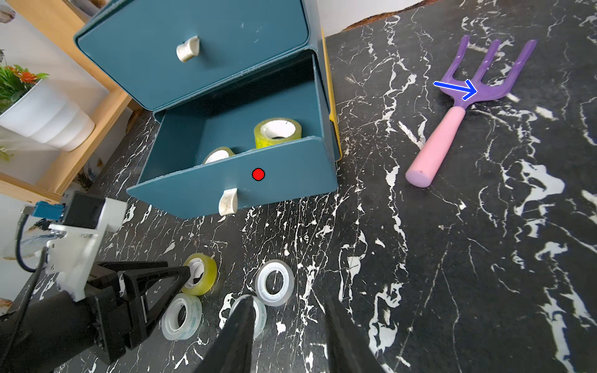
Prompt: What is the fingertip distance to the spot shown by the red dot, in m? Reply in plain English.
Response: Around 0.092 meters to the spot shown by the red dot.

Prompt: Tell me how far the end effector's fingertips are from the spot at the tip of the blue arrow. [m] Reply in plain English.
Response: roughly 0.319 meters

